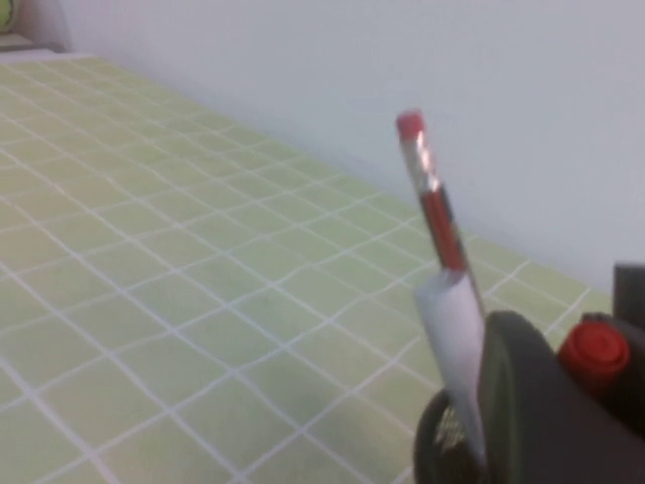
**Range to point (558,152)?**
0.446 m

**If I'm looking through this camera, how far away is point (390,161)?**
0.543 m

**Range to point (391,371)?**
0.326 m

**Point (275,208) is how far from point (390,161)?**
0.130 m

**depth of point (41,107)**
0.579 m

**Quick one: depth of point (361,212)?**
0.491 m

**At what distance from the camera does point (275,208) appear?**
0.472 m

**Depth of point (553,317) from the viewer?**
0.415 m

